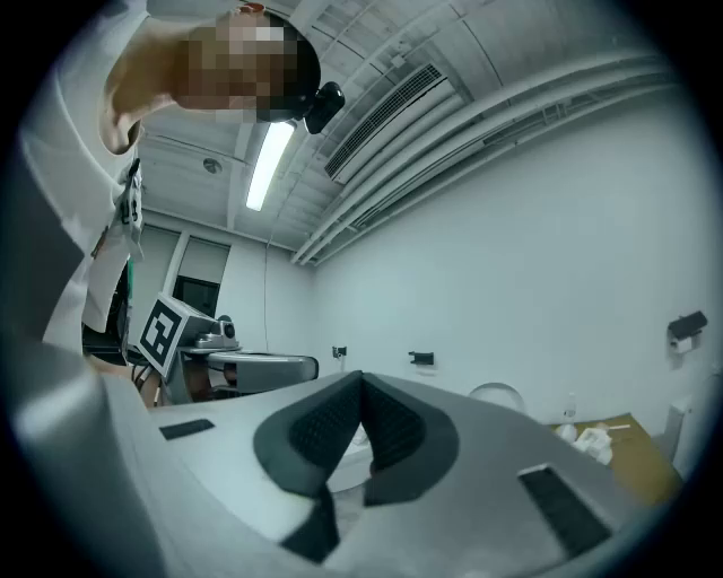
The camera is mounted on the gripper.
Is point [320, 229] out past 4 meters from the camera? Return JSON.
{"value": false}
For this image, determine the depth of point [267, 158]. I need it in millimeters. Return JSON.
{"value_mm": 1106}
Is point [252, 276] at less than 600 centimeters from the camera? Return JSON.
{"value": true}
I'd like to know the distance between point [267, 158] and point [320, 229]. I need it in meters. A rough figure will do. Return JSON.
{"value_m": 1.02}
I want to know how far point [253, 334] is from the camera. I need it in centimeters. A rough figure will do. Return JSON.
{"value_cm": 221}
